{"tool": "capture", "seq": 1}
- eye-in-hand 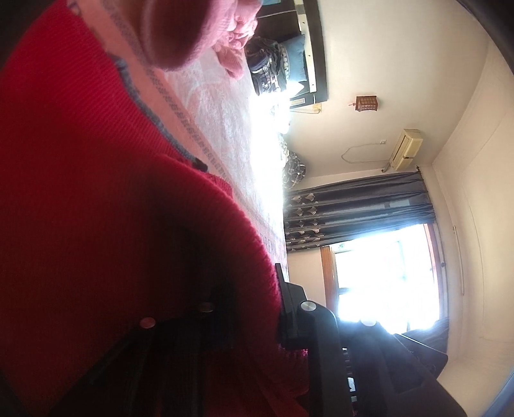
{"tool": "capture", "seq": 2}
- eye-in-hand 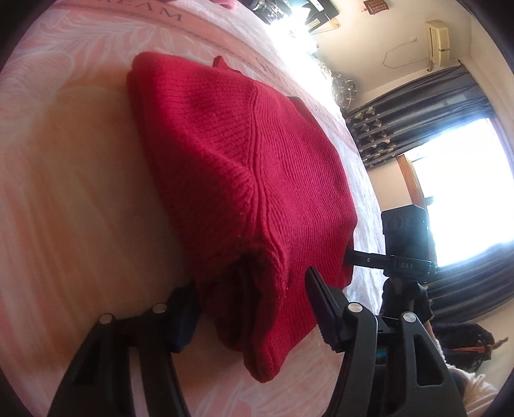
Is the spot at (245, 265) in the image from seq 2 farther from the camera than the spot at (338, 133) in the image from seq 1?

nope

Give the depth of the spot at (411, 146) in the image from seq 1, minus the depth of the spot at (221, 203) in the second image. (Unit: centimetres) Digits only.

176.7

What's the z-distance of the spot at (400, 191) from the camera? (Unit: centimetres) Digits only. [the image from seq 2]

201.4

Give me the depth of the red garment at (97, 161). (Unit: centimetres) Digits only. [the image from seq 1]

8.2

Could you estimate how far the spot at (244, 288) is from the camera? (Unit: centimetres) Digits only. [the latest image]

9.3

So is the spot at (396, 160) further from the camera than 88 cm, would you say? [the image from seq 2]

yep

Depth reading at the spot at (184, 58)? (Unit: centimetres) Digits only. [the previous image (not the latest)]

12.8

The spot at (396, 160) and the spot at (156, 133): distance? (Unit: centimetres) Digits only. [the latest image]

276.1

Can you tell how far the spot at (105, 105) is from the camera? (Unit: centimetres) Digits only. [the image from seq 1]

8.1

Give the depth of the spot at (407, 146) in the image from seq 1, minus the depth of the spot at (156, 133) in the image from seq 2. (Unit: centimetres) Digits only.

179.9

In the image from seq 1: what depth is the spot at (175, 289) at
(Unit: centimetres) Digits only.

13.8

